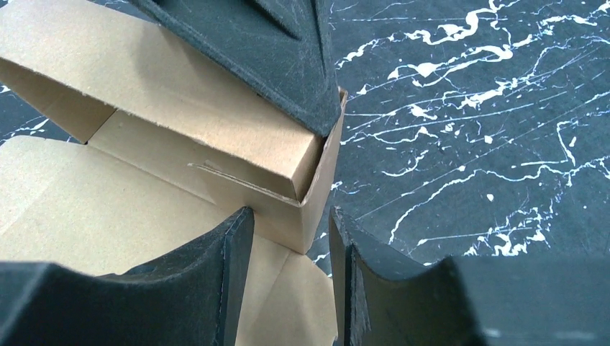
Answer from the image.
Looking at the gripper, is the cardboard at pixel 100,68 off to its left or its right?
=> left
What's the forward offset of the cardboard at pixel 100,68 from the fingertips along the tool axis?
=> 34mm
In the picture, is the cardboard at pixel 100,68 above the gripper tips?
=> yes
